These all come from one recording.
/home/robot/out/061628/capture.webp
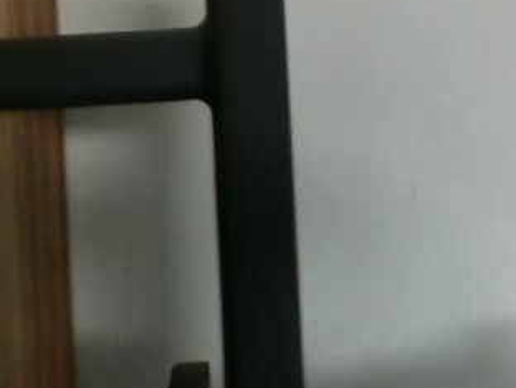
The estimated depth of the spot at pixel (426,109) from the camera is 24 cm.
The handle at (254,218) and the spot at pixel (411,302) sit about 7 cm from each other.
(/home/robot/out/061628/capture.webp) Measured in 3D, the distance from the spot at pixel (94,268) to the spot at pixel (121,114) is 4 cm.
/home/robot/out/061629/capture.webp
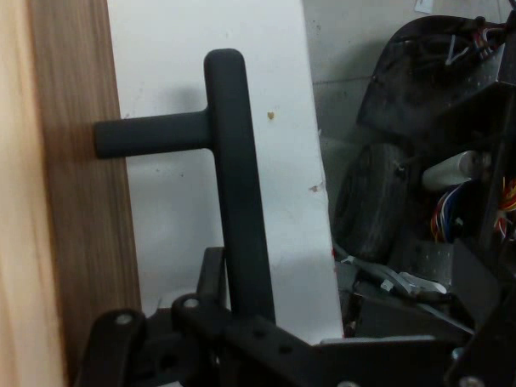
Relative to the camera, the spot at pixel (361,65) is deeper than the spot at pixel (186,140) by 78 cm.
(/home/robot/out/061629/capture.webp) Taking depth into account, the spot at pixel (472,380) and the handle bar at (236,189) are 10 cm apart.
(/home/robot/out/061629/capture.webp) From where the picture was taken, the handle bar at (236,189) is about 17 cm away.
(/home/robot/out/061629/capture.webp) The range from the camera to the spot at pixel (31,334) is 10 cm.
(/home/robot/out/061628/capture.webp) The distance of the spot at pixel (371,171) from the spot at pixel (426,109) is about 2 cm.
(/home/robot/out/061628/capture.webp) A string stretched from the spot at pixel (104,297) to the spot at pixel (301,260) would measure 5 cm.
